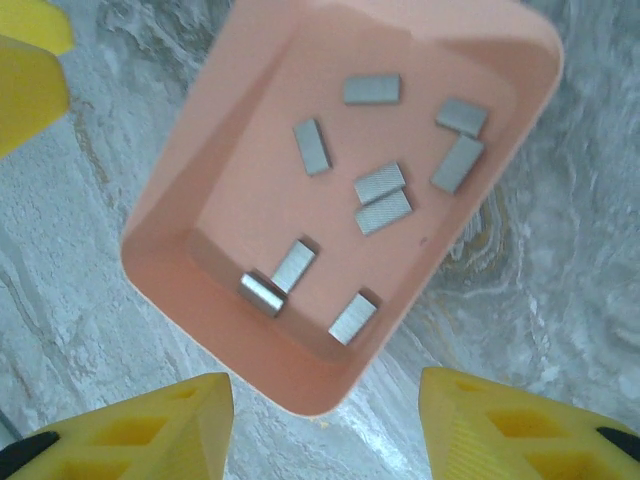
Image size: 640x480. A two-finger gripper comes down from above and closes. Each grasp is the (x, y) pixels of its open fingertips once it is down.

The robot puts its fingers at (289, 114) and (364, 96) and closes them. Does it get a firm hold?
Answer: No

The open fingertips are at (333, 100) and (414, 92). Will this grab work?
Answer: Yes

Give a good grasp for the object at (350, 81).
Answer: [[373, 56], [373, 128]]

